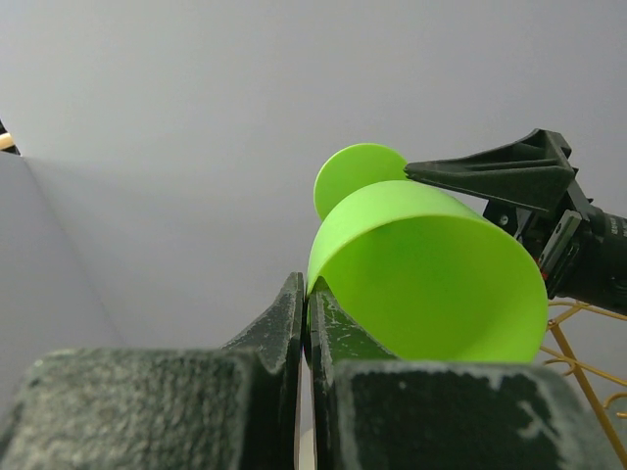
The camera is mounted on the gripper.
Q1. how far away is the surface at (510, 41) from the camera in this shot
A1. Approximately 69.2 cm.

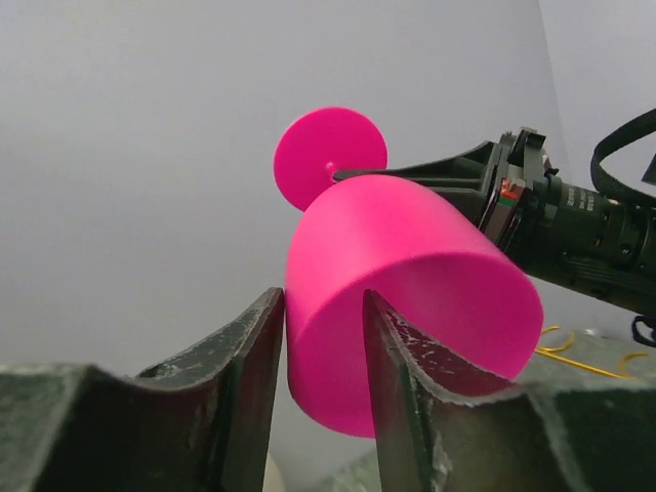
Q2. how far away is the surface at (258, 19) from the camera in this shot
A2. Approximately 64.8 cm.

